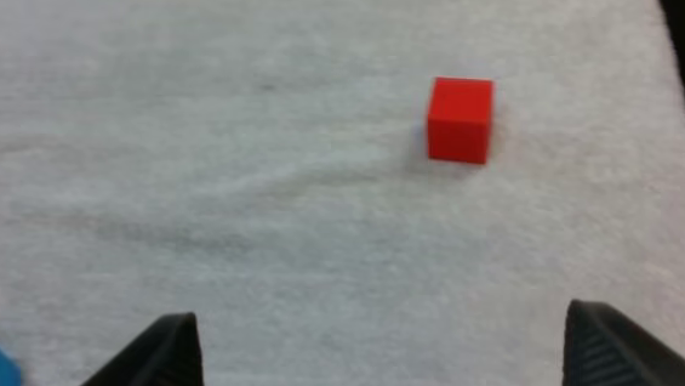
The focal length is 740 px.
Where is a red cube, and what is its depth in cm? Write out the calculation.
Location: (458, 121)
Edge pixels: (455, 160), (463, 79)
Apparent span = √((463 − 455)² + (160 − 79)²) = 81 px
Real span ≈ 5.4 cm
Depth = focal length × real span / apparent span = 740 × 5.4 / 81 = 49.3 cm
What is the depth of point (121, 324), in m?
0.46
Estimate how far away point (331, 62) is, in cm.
57.7
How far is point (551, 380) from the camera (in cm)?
40.5
